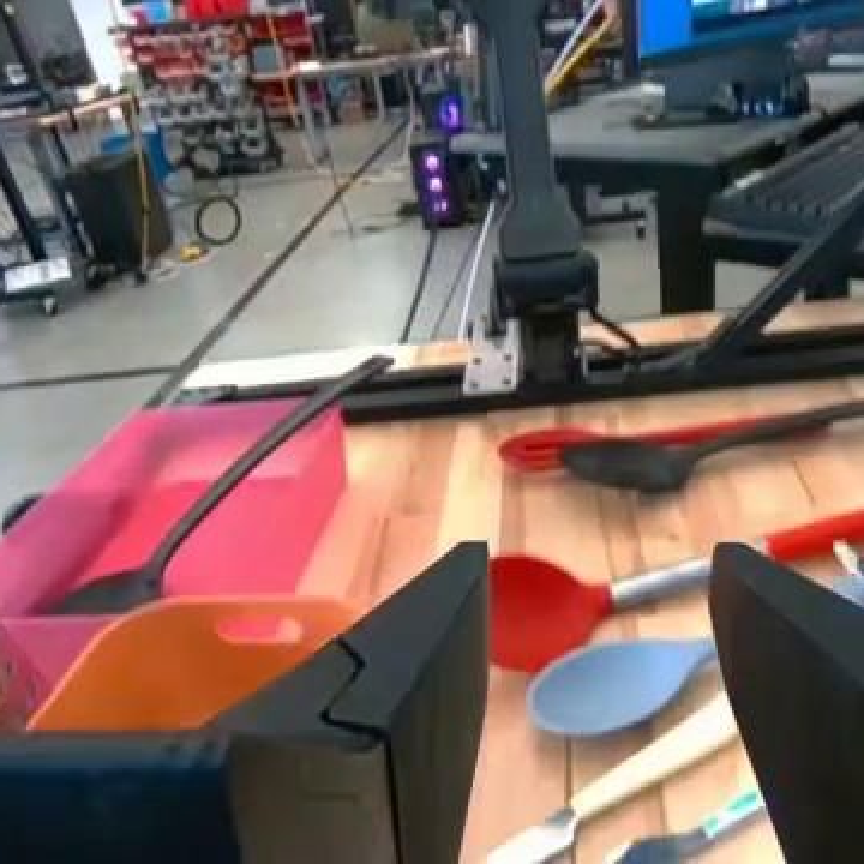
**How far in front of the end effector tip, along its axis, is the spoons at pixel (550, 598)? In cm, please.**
30.4 centimeters

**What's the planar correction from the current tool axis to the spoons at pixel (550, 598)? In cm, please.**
0.1 centimeters left, 19.0 centimeters down

